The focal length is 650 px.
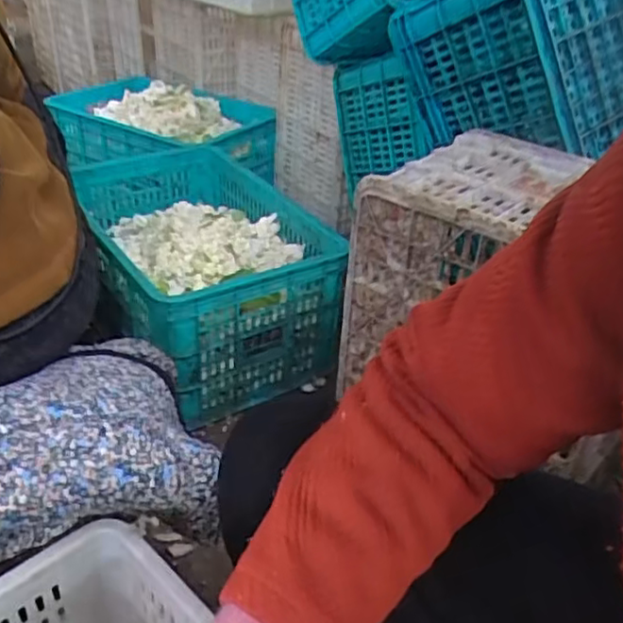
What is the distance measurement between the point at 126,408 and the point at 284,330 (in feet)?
1.760

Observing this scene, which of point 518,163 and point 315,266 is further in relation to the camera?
point 315,266

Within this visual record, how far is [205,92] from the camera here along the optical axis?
6.202ft

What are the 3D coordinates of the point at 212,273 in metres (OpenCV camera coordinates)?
(-0.169, -0.066, 1.115)

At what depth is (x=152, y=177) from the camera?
146.6 cm

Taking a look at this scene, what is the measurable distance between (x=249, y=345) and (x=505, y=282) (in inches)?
32.43

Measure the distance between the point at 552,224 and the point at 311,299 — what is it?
839 mm

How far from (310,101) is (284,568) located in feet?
4.556

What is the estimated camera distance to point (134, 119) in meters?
1.718

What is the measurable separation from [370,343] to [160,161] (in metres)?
0.822

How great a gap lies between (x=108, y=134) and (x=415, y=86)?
95.1cm

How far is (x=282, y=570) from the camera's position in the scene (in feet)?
0.936

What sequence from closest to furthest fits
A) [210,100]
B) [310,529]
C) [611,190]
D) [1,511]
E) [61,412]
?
[611,190], [310,529], [1,511], [61,412], [210,100]

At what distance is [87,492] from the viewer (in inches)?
20.58

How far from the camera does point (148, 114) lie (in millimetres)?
1712

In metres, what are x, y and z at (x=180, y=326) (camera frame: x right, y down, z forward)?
(-0.195, 0.022, 0.971)

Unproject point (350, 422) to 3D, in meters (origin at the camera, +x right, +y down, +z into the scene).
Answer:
(0.020, 0.058, 0.340)

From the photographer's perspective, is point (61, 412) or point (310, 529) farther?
point (61, 412)

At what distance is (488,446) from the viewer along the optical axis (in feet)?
1.044

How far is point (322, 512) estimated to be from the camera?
303 mm

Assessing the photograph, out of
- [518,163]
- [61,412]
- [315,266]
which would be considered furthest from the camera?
[315,266]

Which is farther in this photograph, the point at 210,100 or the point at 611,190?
the point at 210,100

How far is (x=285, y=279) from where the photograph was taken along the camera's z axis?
103.2cm
